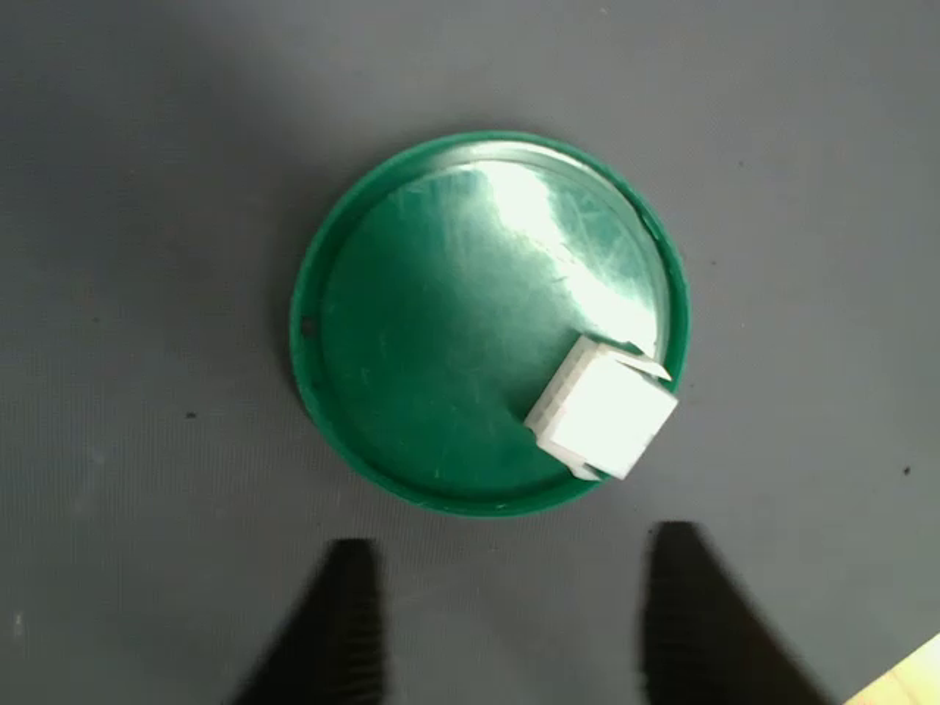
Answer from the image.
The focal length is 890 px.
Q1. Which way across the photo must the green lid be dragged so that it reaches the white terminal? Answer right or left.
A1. Right

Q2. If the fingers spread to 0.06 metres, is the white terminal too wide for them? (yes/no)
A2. No

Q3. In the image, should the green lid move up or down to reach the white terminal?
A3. Down

